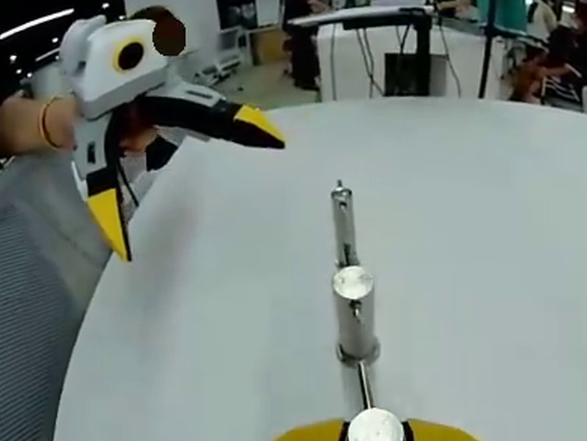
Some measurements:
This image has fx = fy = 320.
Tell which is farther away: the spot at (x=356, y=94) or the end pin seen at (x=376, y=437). the spot at (x=356, y=94)
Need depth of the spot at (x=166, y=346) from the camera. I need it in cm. 20.9 cm
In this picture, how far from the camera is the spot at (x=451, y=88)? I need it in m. 1.777 m
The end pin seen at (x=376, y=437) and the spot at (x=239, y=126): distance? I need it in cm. 22.8 cm
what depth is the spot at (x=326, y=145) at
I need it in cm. 40.9 cm
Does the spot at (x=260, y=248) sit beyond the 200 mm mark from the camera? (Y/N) Y
